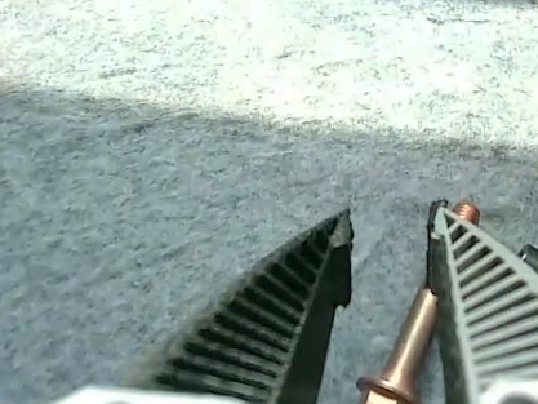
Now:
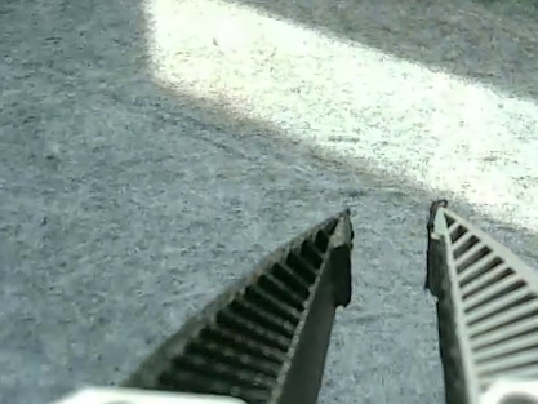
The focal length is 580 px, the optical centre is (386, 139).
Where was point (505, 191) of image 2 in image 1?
[305, 84]
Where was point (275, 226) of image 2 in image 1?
[53, 186]
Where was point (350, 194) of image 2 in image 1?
[134, 129]
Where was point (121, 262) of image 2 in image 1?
out of view
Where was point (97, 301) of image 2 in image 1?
out of view
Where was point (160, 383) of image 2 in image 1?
on the gripper
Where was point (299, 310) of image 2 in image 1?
on the gripper
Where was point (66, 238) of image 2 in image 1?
out of view
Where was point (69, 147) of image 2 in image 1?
out of view
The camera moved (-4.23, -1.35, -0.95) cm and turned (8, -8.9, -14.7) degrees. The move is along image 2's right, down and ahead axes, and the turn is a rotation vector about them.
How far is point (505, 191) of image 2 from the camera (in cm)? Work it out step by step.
Match in image 1: (305, 84)
Lens distortion: small
Corrected for the turn = (305, 84) rotated by (-8, 8.9, 14.7) degrees = (401, 158)
Disparity in x = 401 - 505 = -104 px
Pixels from centre = 401 - 386 = 15 px
Depth = (focal length · move right - pixels from centre · move ahead) / disparity = (580 · (-4.23) - 15 · (-0.95)) / (-104) = (-2453.4 - (-14.25)) / (-104) = -2439.15 / (-104) = 23.5 cm
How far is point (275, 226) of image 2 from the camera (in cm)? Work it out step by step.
Match in image 1: (53, 186)
Lens distortion: small
Corrected for the turn = (53, 186) rotated by (-8, 8.9, 14.7) degrees = (149, 191)
Disparity in x = 149 - 275 = -126 px
Pixels from centre = 149 - 386 = -237 px
Depth = (focal length · move right - pixels from centre · move ahead) / disparity = (580 · (-4.23) - (-237) · (-0.95)) / (-126) = (-2453.4 - 225.15) / (-126) = -2678.55 / (-126) = 21.3 cm
